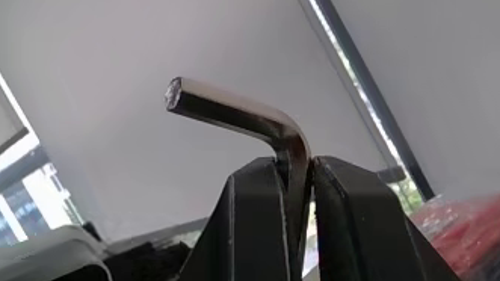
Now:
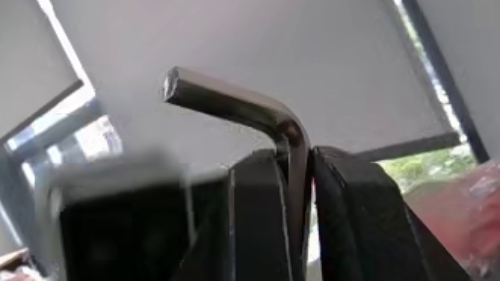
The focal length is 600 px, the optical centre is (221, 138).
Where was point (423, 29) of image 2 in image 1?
[361, 69]
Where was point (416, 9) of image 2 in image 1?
[352, 50]
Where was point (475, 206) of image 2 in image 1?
hidden
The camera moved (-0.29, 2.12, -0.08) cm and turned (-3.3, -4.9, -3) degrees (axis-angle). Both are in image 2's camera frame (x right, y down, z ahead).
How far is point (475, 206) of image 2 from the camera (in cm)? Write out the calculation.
Same point in image 1: hidden, so can't triangulate
Depth ~ 58.0 cm
